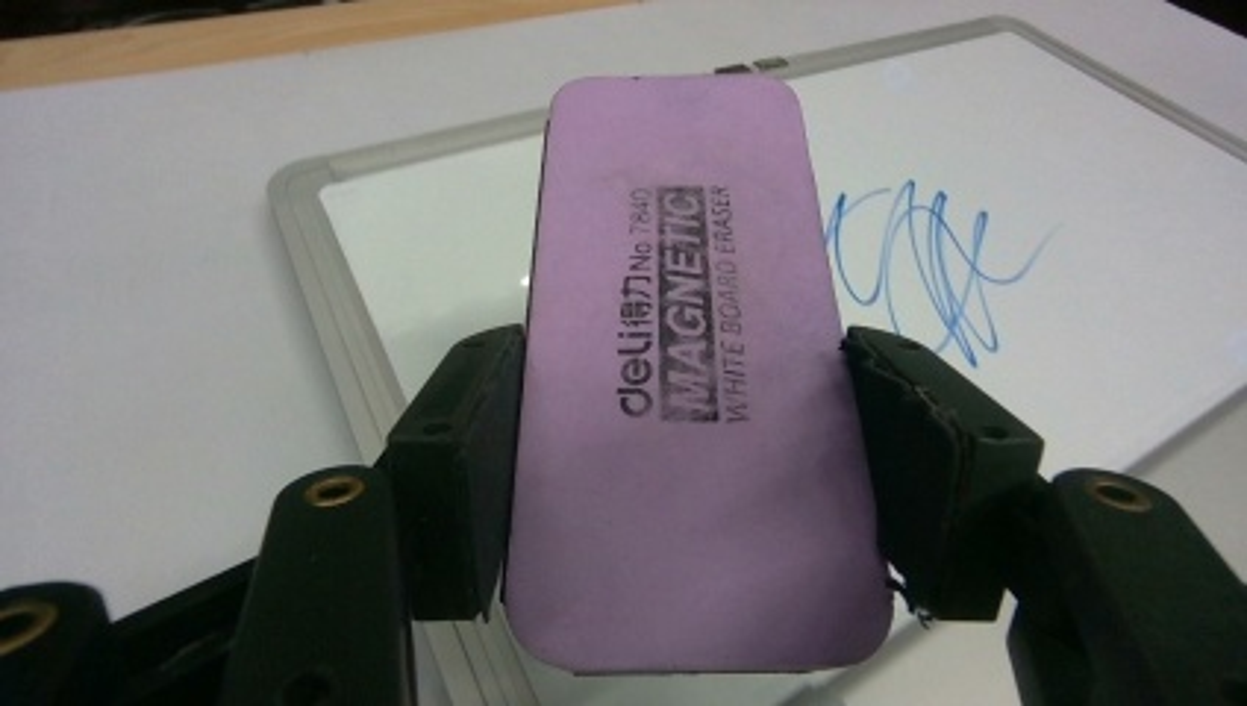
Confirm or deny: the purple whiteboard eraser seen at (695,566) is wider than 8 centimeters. No.
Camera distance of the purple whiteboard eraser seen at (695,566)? Approximately 8.0 centimeters.
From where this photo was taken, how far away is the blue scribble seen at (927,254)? Approximately 25.8 centimeters.
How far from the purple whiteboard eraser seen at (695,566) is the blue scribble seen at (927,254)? Approximately 22.1 centimeters.
